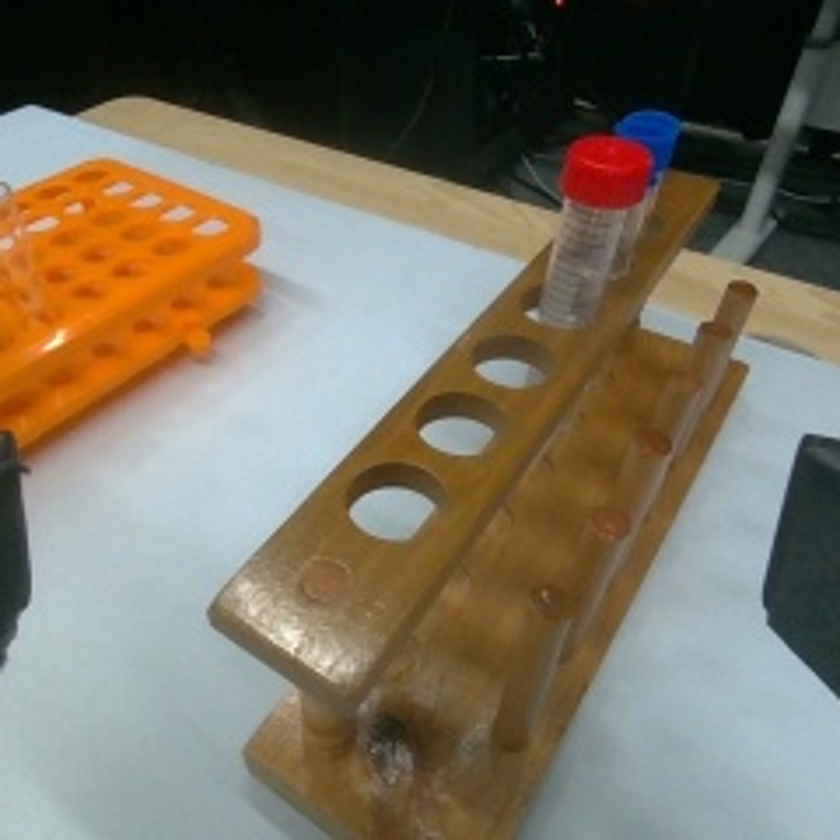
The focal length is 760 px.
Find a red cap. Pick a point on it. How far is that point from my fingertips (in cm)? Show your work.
Where the fingertips would meet: at (377, 463), depth: about 11.2 cm
Red cap: at (610, 162), depth: about 18.5 cm
Forward = object depth - fingertip depth = 18.5 - 11.2 = 7.3 cm
Right of the fingertips: about 6.3 cm
Down from the fingertips: about -6.9 cm
Straight-line distance = sqrt(forward^2 + right^2 + down^2) = sqrt(7.3^2 + 6.3^2 + (-6.9)^2) = 11.9 cm
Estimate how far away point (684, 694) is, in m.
0.221
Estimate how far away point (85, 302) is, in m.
0.309
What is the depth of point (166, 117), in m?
0.621
